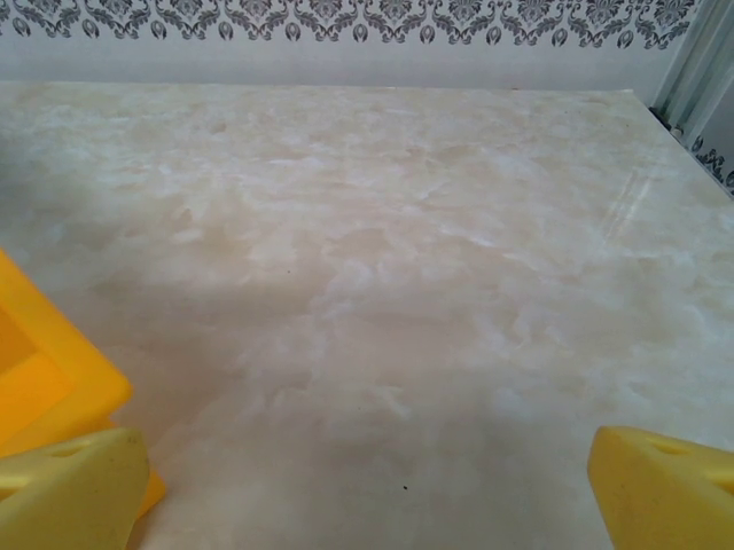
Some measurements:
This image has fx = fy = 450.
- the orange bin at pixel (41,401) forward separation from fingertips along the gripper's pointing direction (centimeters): 8.1
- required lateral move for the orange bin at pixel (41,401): left
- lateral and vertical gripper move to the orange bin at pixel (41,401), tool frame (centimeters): 13.9 left, 5.7 down
